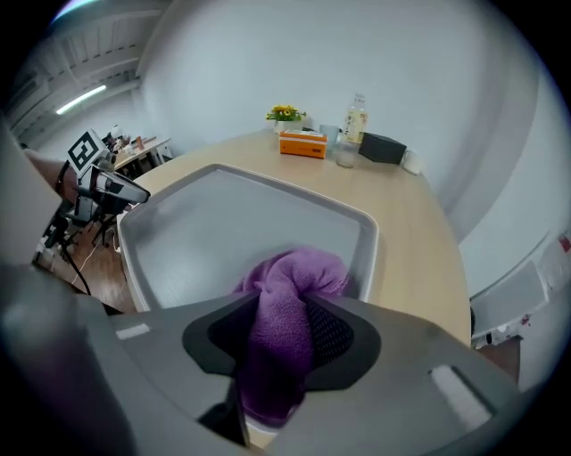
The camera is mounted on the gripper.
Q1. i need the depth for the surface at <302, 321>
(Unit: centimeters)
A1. Approximately 8.2 cm.

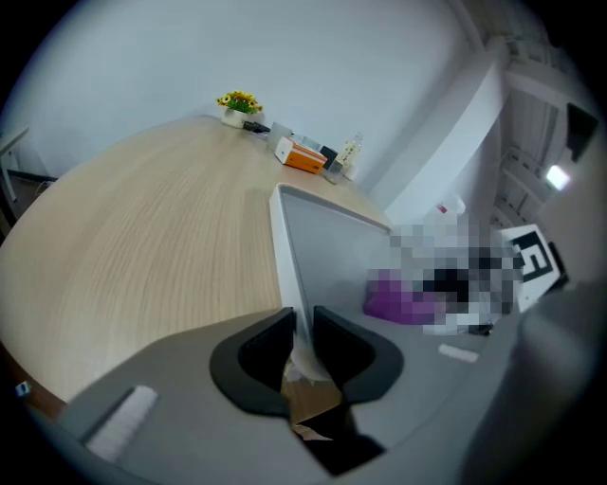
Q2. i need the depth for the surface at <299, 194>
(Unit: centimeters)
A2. Approximately 25.6 cm.

